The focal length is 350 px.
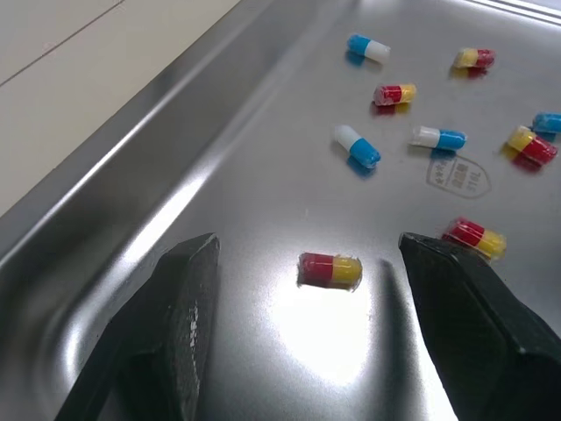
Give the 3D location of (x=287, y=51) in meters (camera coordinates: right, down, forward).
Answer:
(0.003, -0.075, 0.164)

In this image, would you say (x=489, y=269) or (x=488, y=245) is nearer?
(x=489, y=269)

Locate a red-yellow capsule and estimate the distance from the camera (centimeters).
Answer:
(330, 269), 10.2 centimeters

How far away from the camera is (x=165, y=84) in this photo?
0.388 feet

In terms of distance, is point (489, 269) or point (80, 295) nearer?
point (489, 269)

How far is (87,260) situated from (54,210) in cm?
1.7

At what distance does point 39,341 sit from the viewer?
3.49 inches

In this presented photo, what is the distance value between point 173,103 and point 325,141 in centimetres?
5.8

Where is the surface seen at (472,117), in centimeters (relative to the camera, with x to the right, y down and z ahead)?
(8.3, -4.0, 15.0)

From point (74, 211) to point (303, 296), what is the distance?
0.070 m

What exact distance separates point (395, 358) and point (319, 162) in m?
0.071

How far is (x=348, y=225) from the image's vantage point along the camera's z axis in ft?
0.381

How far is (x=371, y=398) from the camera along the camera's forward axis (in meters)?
0.089

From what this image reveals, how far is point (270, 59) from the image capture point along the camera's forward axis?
0.155 meters

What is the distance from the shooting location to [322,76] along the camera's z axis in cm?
15.9

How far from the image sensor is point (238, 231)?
0.370 ft

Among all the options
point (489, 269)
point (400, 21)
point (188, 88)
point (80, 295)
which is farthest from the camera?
point (400, 21)

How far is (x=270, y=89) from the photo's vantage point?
0.151 meters
